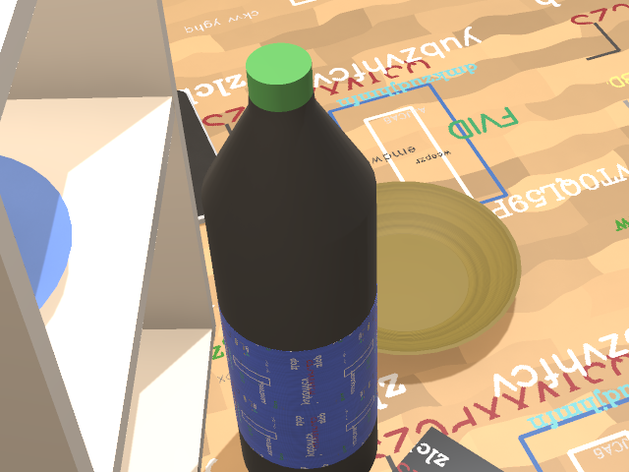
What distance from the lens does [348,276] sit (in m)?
0.58

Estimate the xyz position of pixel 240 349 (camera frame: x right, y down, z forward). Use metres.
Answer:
(-0.040, 0.061, 0.630)

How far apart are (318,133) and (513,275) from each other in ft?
1.02

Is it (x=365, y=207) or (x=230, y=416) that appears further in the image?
(x=230, y=416)

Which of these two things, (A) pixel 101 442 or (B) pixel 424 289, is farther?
(B) pixel 424 289

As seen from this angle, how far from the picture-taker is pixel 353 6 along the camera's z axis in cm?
107.2

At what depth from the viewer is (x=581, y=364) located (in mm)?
786

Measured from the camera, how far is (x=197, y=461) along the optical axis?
731 mm

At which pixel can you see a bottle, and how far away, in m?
[296,274], 0.565 m

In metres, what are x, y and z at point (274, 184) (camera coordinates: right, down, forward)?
(-0.019, -0.024, 0.542)

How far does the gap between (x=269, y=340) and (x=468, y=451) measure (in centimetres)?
17.9

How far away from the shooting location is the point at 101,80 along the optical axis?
2.110 ft

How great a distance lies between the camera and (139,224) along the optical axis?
58.4 centimetres

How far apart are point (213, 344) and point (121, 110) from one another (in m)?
0.22

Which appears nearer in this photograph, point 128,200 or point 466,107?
point 128,200

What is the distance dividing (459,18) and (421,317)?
0.35 m

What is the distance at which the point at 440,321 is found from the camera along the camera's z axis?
81.1 centimetres

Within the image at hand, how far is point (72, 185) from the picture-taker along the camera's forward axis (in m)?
0.60
